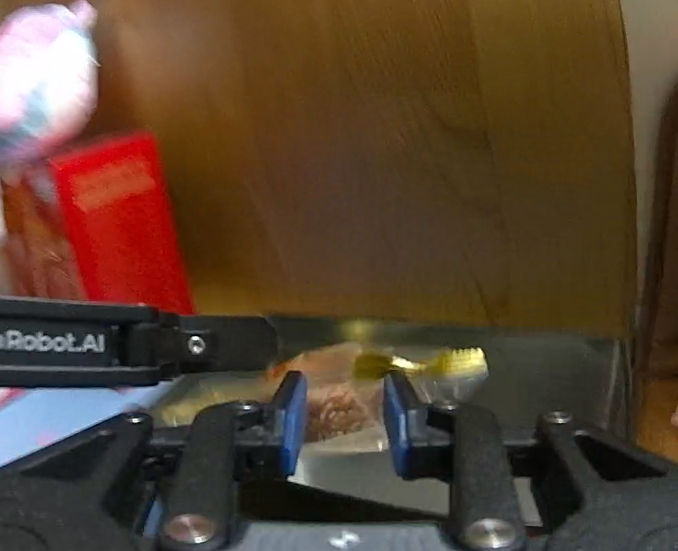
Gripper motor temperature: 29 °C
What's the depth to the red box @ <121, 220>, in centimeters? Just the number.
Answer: 37.1
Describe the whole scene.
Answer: A black gripper with blue-tipped fingers reaches toward a clear package with a shiny gold end lying on a grey surface. A large brown wooden panel fills the background, with a red box and a blurry pastel-coloured item on the left. Part of a black arm with white lettering extends in from the left edge.
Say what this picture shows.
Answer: A robot gripper is positioned in front of a clear plastic package with a gold end, with a wooden panel behind it.
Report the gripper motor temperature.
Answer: The gripper motor temperature is 29 °C.
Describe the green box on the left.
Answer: The box is red, not green.
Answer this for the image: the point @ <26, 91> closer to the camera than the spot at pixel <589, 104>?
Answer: No
